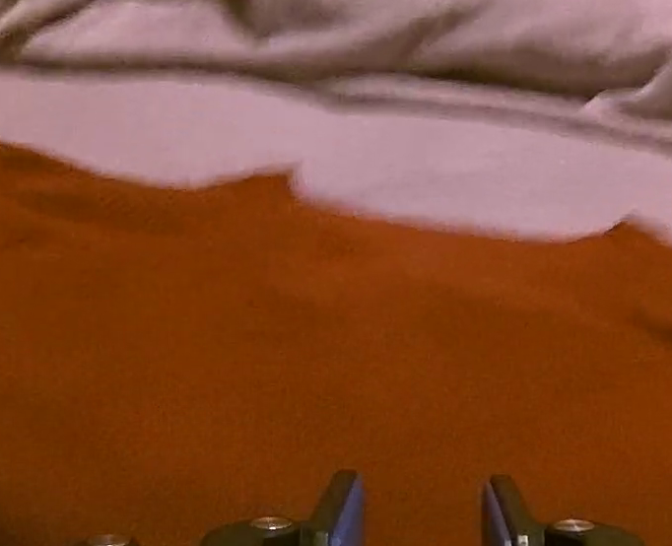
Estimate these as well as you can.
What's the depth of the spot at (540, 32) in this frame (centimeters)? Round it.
From the viewpoint of this photo, the spot at (540, 32) is 52 cm away.

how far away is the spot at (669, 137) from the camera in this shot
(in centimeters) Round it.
Seen from the camera, the spot at (669, 137) lies at a depth of 49 cm.

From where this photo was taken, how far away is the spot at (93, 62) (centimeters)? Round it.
Seen from the camera, the spot at (93, 62) lies at a depth of 66 cm.

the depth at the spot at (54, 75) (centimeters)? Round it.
The camera is separated from the spot at (54, 75) by 65 cm.

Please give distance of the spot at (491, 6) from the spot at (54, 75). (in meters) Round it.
The spot at (491, 6) and the spot at (54, 75) are 0.40 m apart.

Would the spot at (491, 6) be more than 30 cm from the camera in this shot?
Yes

